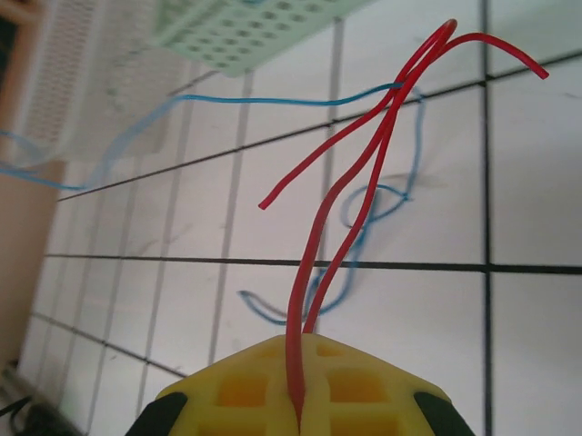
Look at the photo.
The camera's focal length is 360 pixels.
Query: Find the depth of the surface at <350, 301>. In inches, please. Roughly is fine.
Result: Around 8 inches.
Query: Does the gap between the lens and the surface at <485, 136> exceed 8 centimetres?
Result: Yes
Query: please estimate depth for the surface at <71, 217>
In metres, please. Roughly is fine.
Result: The camera is 0.58 metres from the surface at <71, 217>.
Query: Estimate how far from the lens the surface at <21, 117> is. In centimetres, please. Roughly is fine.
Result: That's 49 centimetres.
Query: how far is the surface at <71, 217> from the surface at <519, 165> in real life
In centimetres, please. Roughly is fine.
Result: Around 62 centimetres.
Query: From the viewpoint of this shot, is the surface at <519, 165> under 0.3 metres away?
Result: Yes
